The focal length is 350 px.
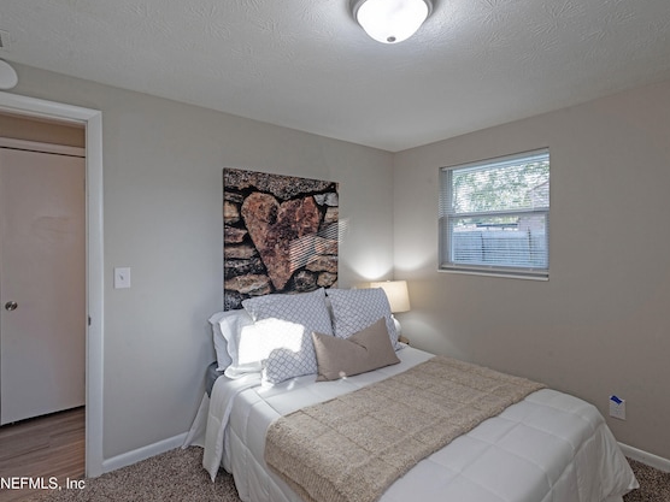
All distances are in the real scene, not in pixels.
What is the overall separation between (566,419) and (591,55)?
180 cm

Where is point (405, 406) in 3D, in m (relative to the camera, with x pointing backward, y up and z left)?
(-1.81, -0.80, -0.36)

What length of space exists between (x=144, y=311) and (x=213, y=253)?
59 cm

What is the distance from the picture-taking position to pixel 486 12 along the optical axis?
4.79 feet

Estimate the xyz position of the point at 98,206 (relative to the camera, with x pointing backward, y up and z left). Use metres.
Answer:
(-2.11, 0.27, 1.41)

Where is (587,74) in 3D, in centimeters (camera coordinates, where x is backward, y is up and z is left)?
(-198, 100, -143)

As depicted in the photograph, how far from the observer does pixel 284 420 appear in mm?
1677

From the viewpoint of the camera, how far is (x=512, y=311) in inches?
109

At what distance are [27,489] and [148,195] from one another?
1.81 m

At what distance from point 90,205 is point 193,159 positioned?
69 centimetres

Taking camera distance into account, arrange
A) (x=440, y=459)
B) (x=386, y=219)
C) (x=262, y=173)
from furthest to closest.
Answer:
1. (x=386, y=219)
2. (x=262, y=173)
3. (x=440, y=459)

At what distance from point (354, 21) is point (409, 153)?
2.17 m

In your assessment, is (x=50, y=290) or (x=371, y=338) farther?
(x=50, y=290)

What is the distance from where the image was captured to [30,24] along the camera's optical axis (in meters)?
1.57

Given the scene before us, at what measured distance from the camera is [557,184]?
2.54m

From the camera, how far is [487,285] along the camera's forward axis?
292 centimetres

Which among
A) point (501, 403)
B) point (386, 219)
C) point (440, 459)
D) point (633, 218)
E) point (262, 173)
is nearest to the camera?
point (440, 459)

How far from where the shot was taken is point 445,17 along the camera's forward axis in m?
1.50

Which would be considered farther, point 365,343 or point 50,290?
point 50,290

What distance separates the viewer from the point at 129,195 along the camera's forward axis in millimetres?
2225

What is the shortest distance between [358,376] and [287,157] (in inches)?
71.5

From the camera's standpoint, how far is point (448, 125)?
288 cm
